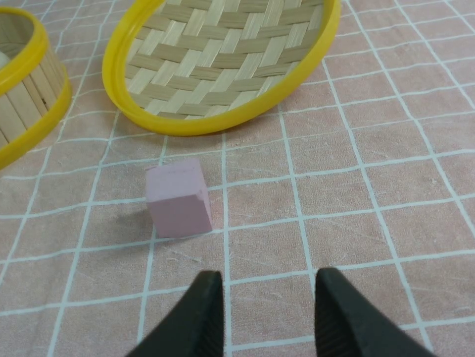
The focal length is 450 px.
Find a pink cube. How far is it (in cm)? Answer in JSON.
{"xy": [178, 204], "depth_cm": 26.7}
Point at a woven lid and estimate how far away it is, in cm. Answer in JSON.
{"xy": [217, 48], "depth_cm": 42.2}
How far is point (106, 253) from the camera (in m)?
0.287
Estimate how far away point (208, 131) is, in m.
0.354
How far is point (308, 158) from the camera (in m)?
0.323
